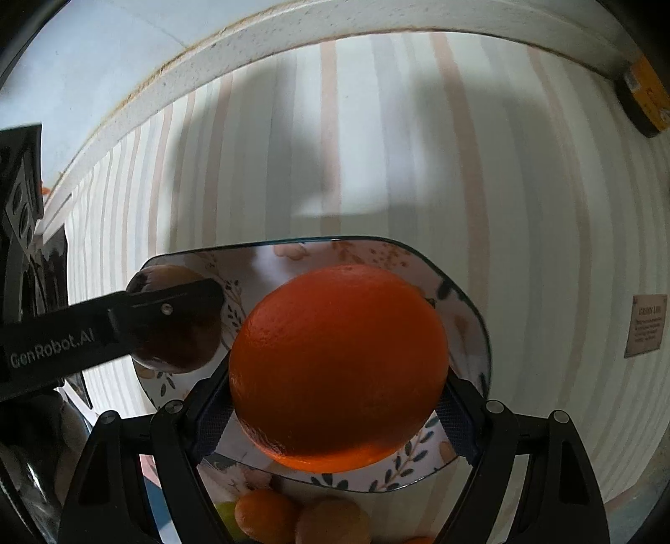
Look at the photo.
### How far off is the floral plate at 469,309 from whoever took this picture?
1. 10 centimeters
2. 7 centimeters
1. 10 centimeters

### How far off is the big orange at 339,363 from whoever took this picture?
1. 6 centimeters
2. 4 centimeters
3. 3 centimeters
1. 6 centimeters

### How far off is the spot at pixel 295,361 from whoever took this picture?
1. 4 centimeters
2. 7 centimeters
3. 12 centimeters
2. 7 centimeters

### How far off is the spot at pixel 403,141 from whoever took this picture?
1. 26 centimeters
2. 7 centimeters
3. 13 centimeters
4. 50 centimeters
3. 13 centimeters

